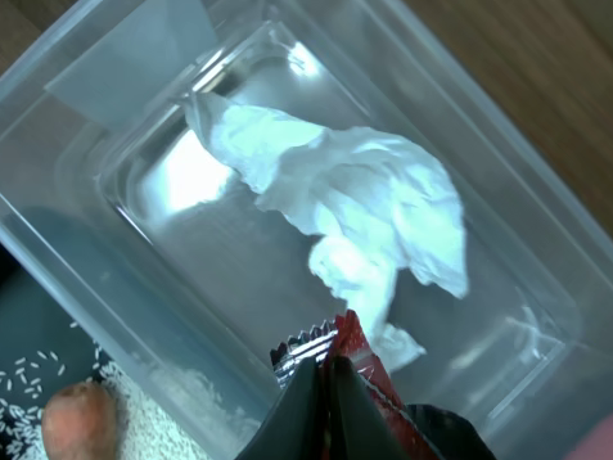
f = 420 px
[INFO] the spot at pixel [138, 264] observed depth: 10.6 in.
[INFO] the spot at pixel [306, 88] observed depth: 10.6 in.
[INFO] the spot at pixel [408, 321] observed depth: 10.7 in.
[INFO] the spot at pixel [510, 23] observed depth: 10.7 in.
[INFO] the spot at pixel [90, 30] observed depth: 7.1 in.
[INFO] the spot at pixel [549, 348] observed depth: 10.8 in.
